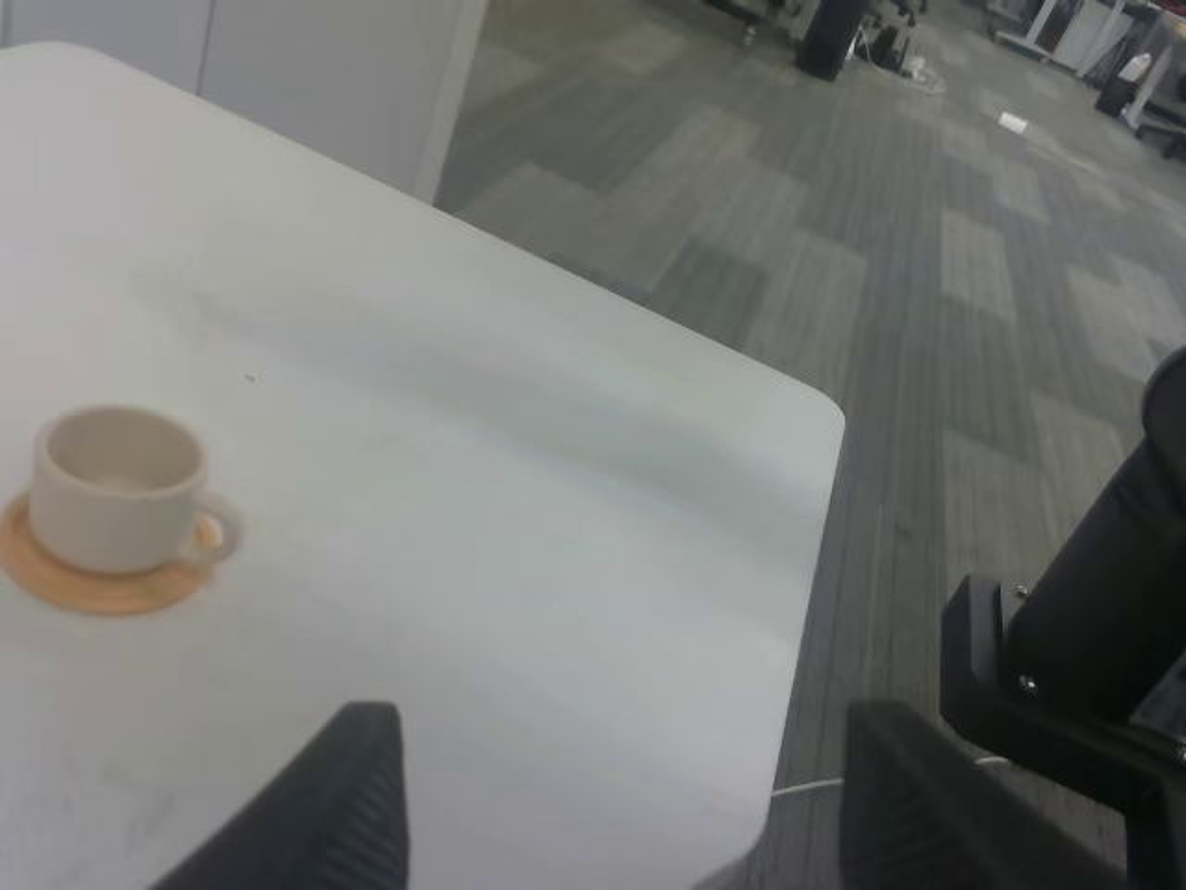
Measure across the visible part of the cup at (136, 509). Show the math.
Physical size ≈ 6.1 cm
Endpoints: (136, 408), (136, 572)
Apparent size = 572 - 408 = 164 px
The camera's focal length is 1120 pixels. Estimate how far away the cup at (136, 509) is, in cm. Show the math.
Depth = focal length * physical size / apparent size = 1120 * 6.1 / 164 = 41.7 cm
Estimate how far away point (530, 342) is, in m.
0.642
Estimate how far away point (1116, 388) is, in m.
2.846
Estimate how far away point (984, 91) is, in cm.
527.6
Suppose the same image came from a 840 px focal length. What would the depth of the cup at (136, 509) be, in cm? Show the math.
Depth = focal length * physical size / apparent size = 840 * 6.1 / 164 = 31.2 cm
